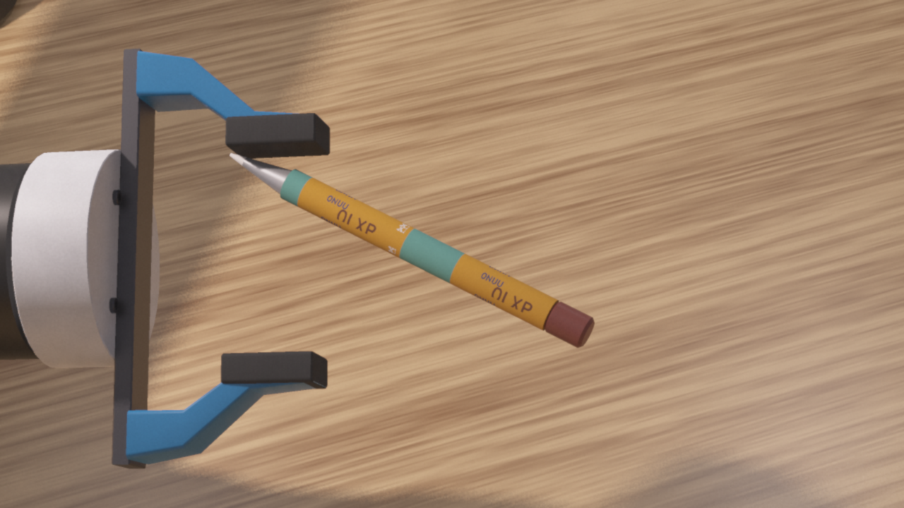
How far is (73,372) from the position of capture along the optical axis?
81.6cm

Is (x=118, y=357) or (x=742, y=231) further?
(x=742, y=231)

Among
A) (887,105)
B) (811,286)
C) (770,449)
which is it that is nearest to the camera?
(770,449)

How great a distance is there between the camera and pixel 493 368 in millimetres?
815

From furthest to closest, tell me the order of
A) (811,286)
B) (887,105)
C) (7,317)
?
1. (887,105)
2. (811,286)
3. (7,317)

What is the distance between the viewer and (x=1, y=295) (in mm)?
645

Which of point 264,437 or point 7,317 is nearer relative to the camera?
point 7,317

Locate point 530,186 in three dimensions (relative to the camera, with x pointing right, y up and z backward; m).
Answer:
(0.034, 0.029, -0.912)

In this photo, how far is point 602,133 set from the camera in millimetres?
944

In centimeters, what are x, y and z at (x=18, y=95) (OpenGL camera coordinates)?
(-19.9, 7.3, -97.5)

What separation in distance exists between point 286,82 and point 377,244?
34.2cm

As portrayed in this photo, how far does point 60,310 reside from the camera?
2.100ft

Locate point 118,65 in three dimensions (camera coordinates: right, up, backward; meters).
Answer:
(-0.156, 0.088, -0.994)

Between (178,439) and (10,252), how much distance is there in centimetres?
7.6

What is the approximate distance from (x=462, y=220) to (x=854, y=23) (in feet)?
0.81

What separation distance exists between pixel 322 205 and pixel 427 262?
0.124 ft

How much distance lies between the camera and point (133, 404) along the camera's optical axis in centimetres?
65.3

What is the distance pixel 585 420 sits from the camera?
0.79 metres

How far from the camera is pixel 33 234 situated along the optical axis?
2.095ft

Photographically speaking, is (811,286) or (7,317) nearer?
(7,317)

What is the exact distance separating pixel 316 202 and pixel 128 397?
8.3 cm

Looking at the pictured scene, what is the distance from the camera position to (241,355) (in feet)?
2.12
